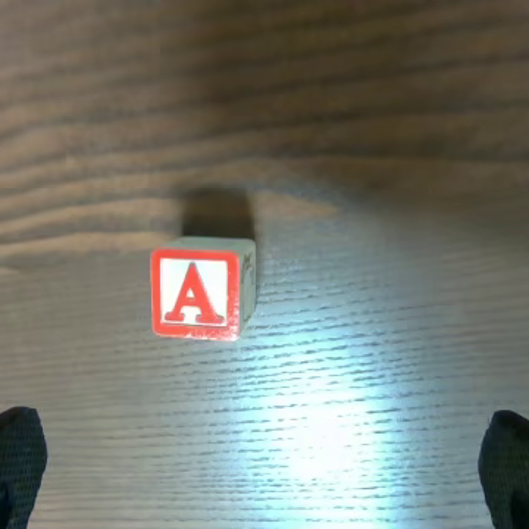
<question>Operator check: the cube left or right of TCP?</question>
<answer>left</answer>
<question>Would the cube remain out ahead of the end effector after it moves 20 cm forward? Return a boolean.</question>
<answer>false</answer>
